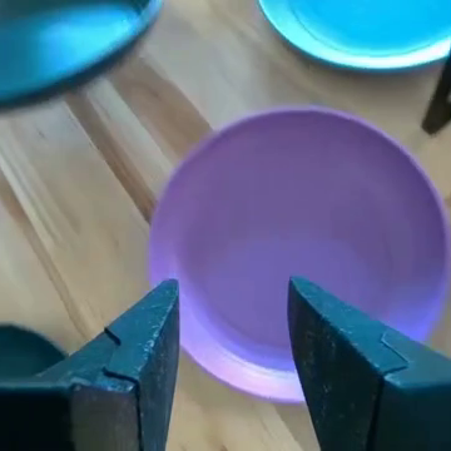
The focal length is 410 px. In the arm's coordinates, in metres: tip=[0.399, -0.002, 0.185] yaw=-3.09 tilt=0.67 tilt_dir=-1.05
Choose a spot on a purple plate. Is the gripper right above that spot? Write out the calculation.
Purple plate: at (302, 198)
Spot straight below the gripper: (306, 311)
Offset right in the image ≈ 0.002 m
Offset up in the image ≈ 0.081 m
Image right, in the arm's axes = (cos(yaw), sin(yaw)) = (cos(-3.09), sin(-3.09)) = (-0.999, -0.052)
Image up, in the arm's axes = (-sin(yaw), cos(yaw)) = (0.052, -0.999)
Move = offset right × image right + offset up × image up = 0.002 × (-0.999, -0.052) + 0.081 × (0.052, -0.999) = (0.002, -0.081) m
Goal = tip + move = (0.399, -0.002) + (0.002, -0.081) = (0.401, -0.083) m
Distance to move = √(0.002² + (-0.081)²) = 0.081 m
Lined up (within 0.02 m)? 0.081 ≥ 0.02, so no
